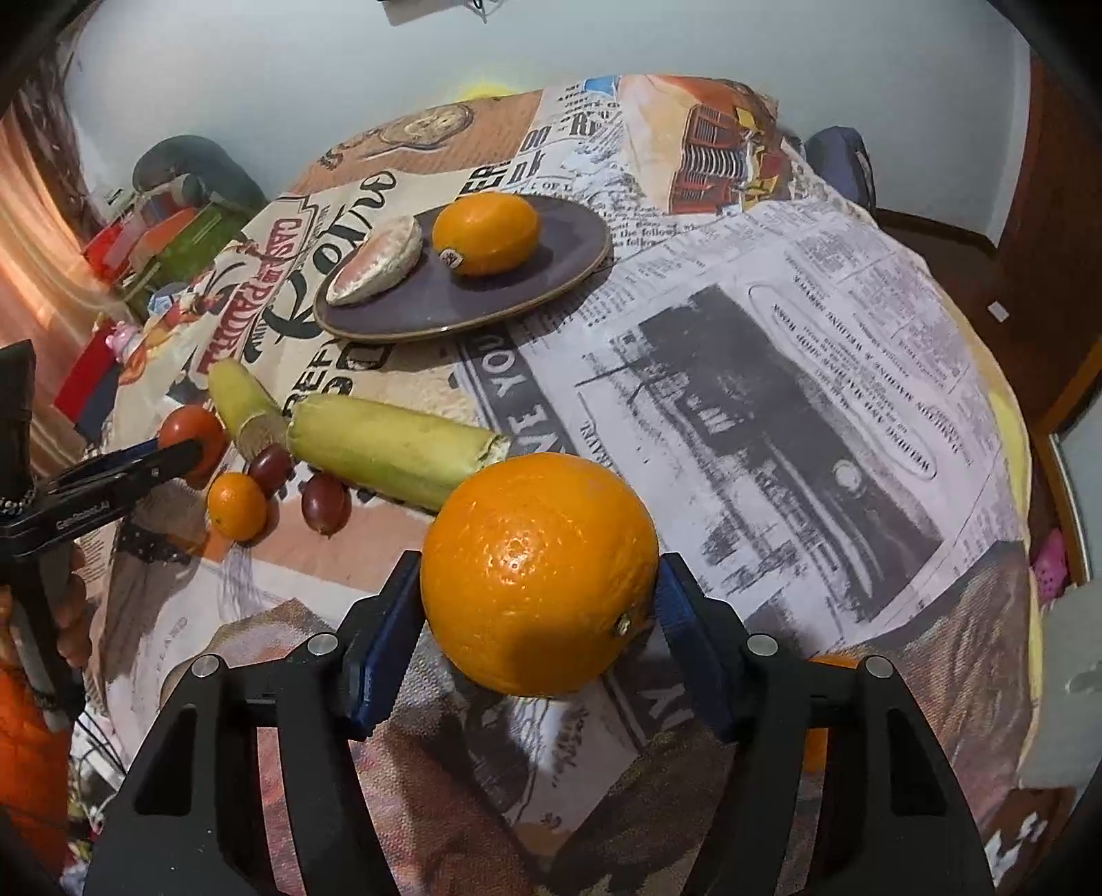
depth from camera, the newspaper-print cloth at column 813, row 427 vs the orange at column 541, row 552: farther
the depth move for the dark brown plate at column 430, row 303 to reach the newspaper-print cloth at column 813, row 427, relative to the camera, is closer
direction to move the newspaper-print cloth at column 813, row 427 to reach the orange at column 541, row 552, left or right: left
The side of the image the newspaper-print cloth at column 813, row 427 must move toward to reach the dark brown plate at column 430, row 303 is the left.
In image terms, the vertical direction the orange at column 541, row 552 must move to reach the dark brown plate at column 430, row 303 is up.
